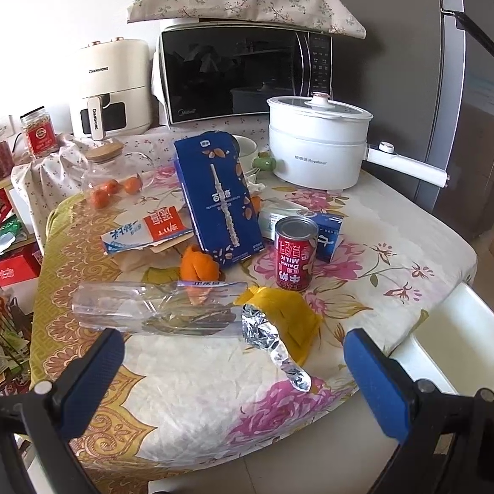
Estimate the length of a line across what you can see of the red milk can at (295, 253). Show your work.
Actual size ≈ 4.7 cm
Edges: (275, 253), (315, 254)
Apparent size = sqrt((315 - 275)^2 + (254 - 253)^2) = 40 px
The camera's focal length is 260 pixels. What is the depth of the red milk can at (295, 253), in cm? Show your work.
Depth = focal length * actual size / apparent size = 260 * 4.7 / 40 = 30.6 cm
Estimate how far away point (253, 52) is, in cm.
48.4
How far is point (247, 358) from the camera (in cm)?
26.6
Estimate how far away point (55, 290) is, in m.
0.34
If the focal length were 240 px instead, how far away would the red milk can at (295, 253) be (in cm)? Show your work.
Depth = focal length * actual size / apparent size = 240 * 4.7 / 40 = 28.2 cm
